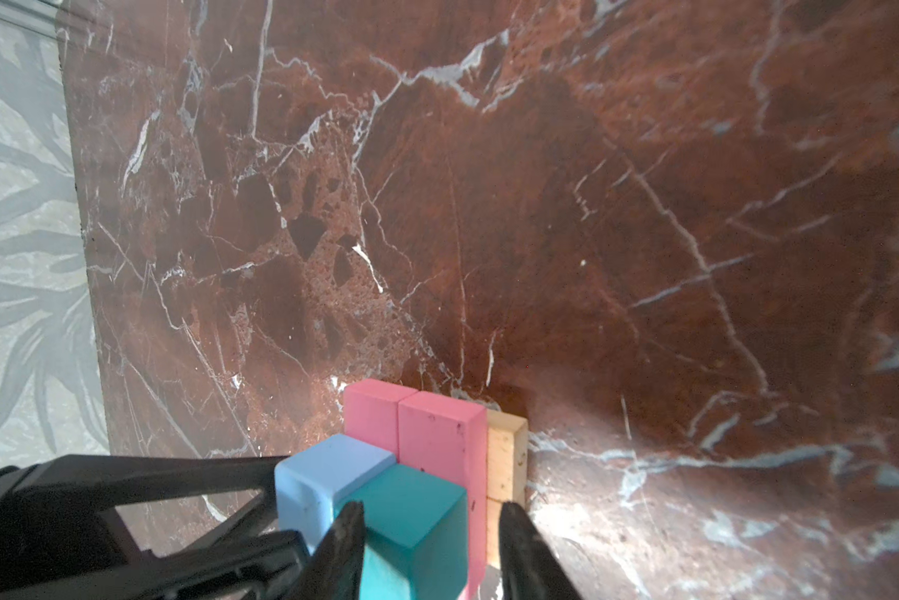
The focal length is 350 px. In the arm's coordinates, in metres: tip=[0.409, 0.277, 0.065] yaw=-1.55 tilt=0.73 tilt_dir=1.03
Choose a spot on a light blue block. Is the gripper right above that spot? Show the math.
Light blue block: at (317, 478)
Going straight down, the gripper lands at: (432, 510)
Error right in the image ≈ -0.040 m
Error up in the image ≈ 0.000 m
Image right, in the arm's axes = (cos(yaw), sin(yaw)) = (cos(-1.55), sin(-1.55)) = (0.021, -1.000)
Image up, in the arm's axes = (-sin(yaw), cos(yaw)) = (1.000, 0.021)
Move = error right × image right + error up × image up = -0.040 × (0.021, -1.000) + 0.000 × (1.000, 0.021) = (-0.001, 0.040) m
New position = tip + move = (0.409, 0.277) + (-0.001, 0.040) = (0.408, 0.317) m
Distance to move = √((-0.001)² + 0.040²) = 0.040 m
Lined up (within 0.02 m)? 0.040 ≥ 0.02, so no
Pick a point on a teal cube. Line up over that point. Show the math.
Teal cube: at (414, 578)
Going straight down, the gripper lands at: (432, 510)
Error right in the image ≈ 0.002 m
Error up in the image ≈ -0.012 m
Image right, in the arm's axes = (cos(yaw), sin(yaw)) = (cos(-1.55), sin(-1.55)) = (0.021, -1.000)
Image up, in the arm's axes = (-sin(yaw), cos(yaw)) = (1.000, 0.021)
Move = error right × image right + error up × image up = 0.002 × (0.021, -1.000) + (-0.012) × (1.000, 0.021) = (-0.012, -0.002) m
New position = tip + move = (0.409, 0.277) + (-0.012, -0.002) = (0.397, 0.275) m
Distance to move = √((-0.012)² + (-0.002)²) = 0.012 m
Already lined up (within 0.02 m)? 0.012 < 0.02, so yes
